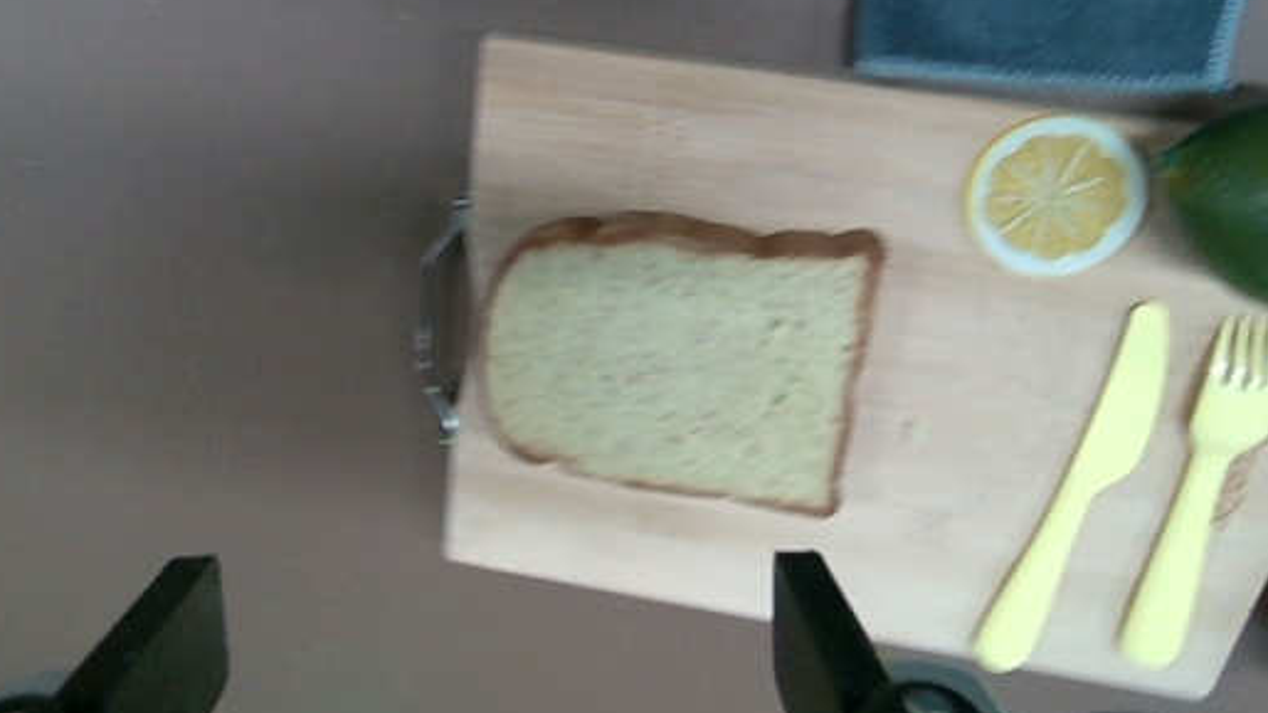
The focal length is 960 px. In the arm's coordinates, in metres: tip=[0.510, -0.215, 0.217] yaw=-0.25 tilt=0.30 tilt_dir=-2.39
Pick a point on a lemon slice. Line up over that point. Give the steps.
Lemon slice: at (1052, 196)
Going straight down, the gripper lands at: (618, 182)
Gap right in the image ≈ 0.150 m
Gap up in the image ≈ 0.003 m
Image right, in the arm's axes = (cos(yaw), sin(yaw)) = (cos(-0.25), sin(-0.25)) = (0.969, -0.247)
Image up, in the arm's axes = (-sin(yaw), cos(yaw)) = (0.247, 0.969)
Move = gap right × image right + gap up × image up = 0.150 × (0.969, -0.247) + 0.003 × (0.247, 0.969) = (0.146, -0.034) m
Target = tip + move = (0.510, -0.215) + (0.146, -0.034) = (0.656, -0.249) m
Length of the move = √(0.146² + (-0.034)²) = 0.150 m
Lined up already (within 0.02 m)? 0.150 ≥ 0.02, so no
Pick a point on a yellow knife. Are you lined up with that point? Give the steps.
Yellow knife: at (1071, 487)
Going straight down, the gripper lands at: (618, 182)
Gap right in the image ≈ 0.178 m
Gap up in the image ≈ -0.116 m
Image right, in the arm's axes = (cos(yaw), sin(yaw)) = (cos(-0.25), sin(-0.25)) = (0.969, -0.247)
Image up, in the arm's axes = (-sin(yaw), cos(yaw)) = (0.247, 0.969)
Move = gap right × image right + gap up × image up = 0.178 × (0.969, -0.247) + (-0.116) × (0.247, 0.969) = (0.144, -0.156) m
Target = tip + move = (0.510, -0.215) + (0.144, -0.156) = (0.654, -0.371) m
Length of the move = √(0.144² + (-0.156)²) = 0.212 m
Lined up (within 0.02 m)? 0.212 ≥ 0.02, so no
